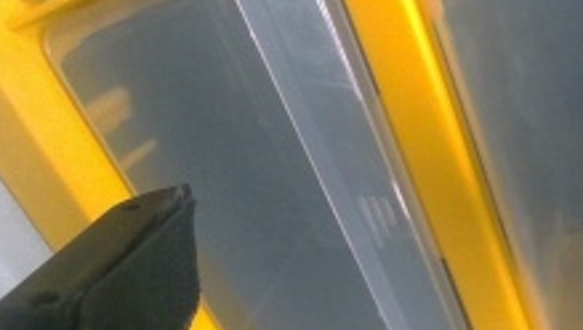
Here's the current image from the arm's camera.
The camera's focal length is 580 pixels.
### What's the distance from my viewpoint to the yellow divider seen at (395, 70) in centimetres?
10.5 cm.

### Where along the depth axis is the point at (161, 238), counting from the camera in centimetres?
8.3 cm.

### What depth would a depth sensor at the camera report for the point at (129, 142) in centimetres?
15.3 cm.

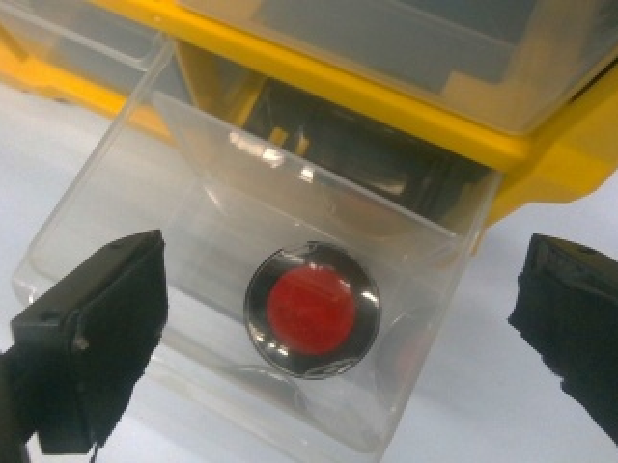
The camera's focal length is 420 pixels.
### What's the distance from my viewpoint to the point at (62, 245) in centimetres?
13.0 cm.

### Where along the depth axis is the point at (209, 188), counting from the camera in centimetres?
23.9 cm.

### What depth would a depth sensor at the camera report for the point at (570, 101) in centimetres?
10.2 cm.

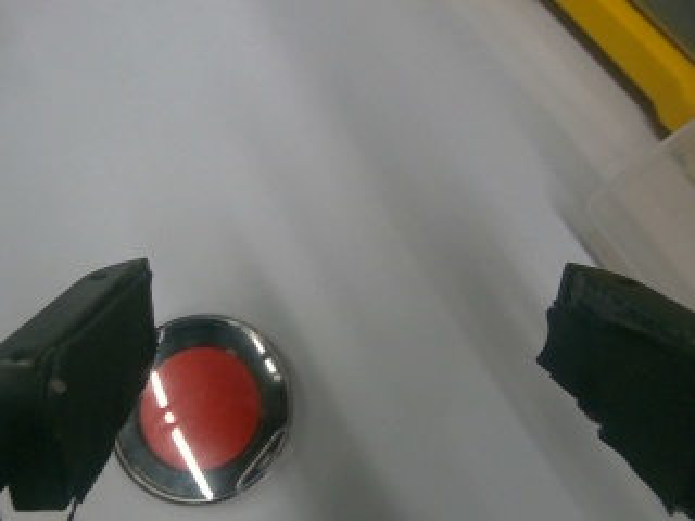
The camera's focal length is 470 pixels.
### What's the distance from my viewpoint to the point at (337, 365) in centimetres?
17.5 cm.

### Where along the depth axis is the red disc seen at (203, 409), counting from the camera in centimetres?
15.5 cm.

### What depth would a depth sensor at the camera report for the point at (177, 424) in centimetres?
15.3 cm.

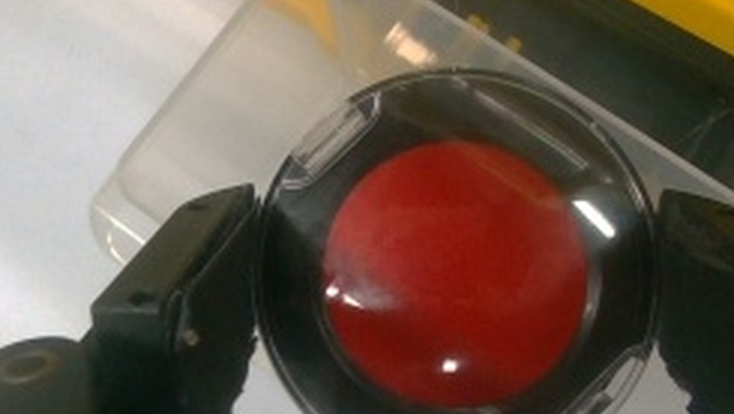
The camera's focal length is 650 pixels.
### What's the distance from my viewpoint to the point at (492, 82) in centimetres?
8.4 cm.

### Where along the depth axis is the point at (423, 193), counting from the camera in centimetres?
8.5 cm.

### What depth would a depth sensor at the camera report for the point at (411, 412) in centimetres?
8.3 cm.

